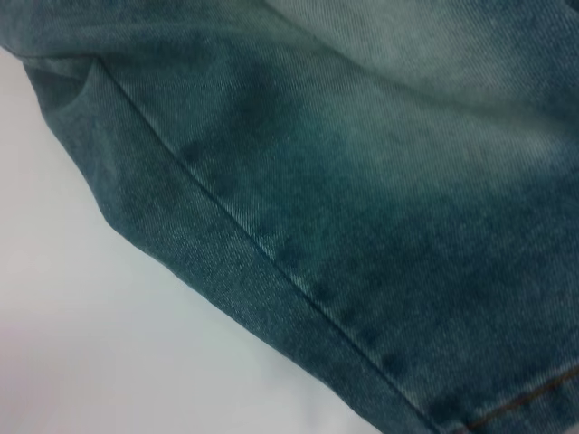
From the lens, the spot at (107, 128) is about 9.2 inches away.
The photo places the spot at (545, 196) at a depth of 7.5 inches.
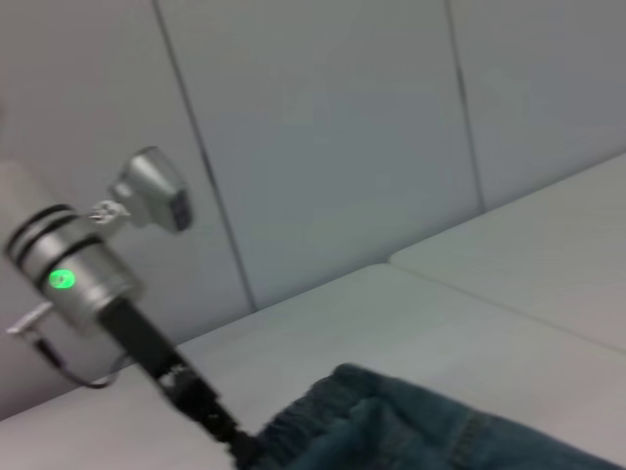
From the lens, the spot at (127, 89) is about 25.6 inches away.
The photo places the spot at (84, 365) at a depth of 27.6 inches.
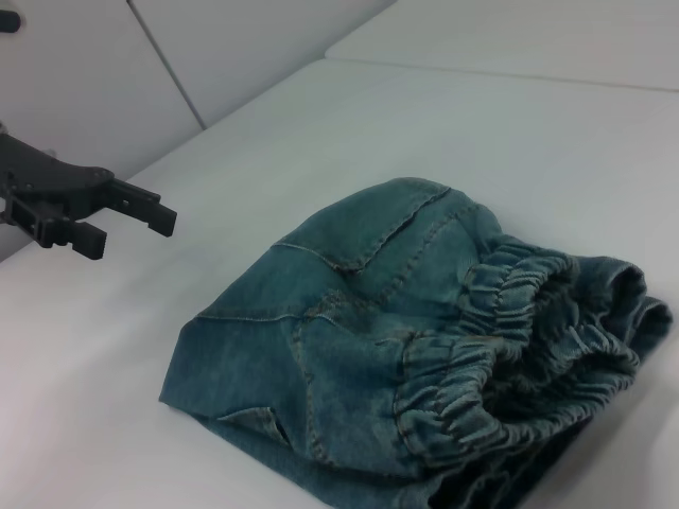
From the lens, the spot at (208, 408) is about 15.6 inches away.
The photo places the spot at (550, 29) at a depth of 26.6 inches.
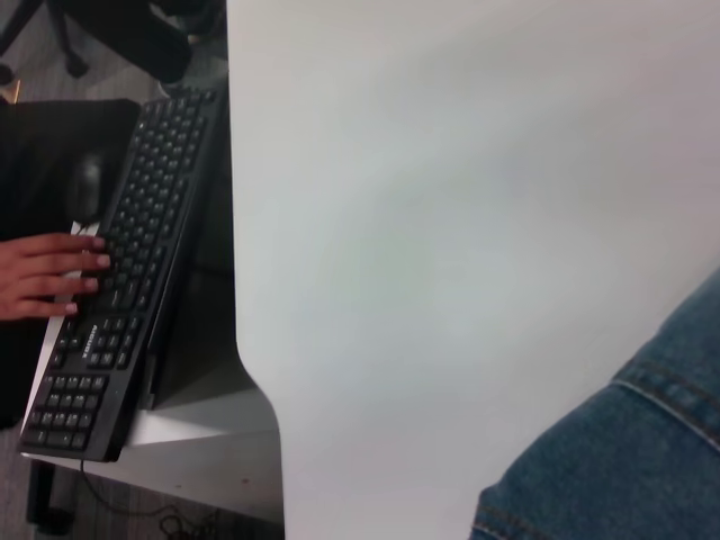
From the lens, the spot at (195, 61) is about 75.8 inches away.
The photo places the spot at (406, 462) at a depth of 11.7 inches.
